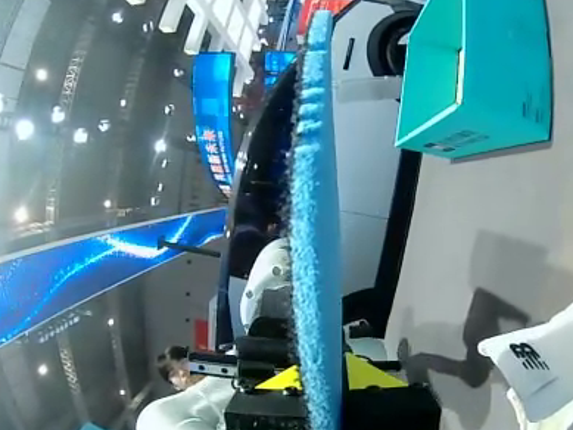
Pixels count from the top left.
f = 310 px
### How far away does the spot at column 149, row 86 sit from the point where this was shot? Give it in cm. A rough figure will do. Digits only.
503

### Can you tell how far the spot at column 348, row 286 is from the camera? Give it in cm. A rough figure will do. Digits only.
270

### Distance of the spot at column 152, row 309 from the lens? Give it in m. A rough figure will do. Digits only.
5.92

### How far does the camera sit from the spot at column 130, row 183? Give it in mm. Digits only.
5185

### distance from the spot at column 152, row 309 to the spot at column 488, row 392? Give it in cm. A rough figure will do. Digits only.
664

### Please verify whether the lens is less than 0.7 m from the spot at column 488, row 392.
yes

